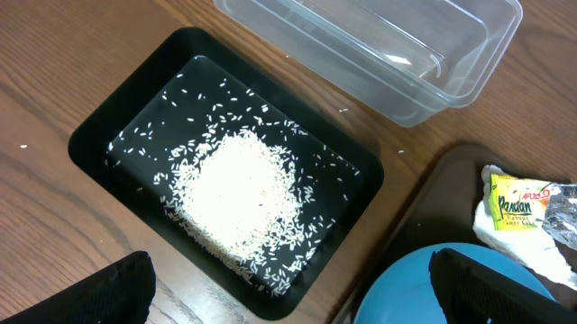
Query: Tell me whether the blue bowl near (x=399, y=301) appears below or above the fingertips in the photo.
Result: below
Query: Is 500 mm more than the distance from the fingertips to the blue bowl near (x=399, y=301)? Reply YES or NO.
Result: YES
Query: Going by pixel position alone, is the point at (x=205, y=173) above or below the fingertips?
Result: above
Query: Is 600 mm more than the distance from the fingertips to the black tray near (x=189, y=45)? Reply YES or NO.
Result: YES
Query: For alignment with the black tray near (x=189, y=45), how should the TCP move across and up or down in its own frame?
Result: left 115 mm and up 46 mm
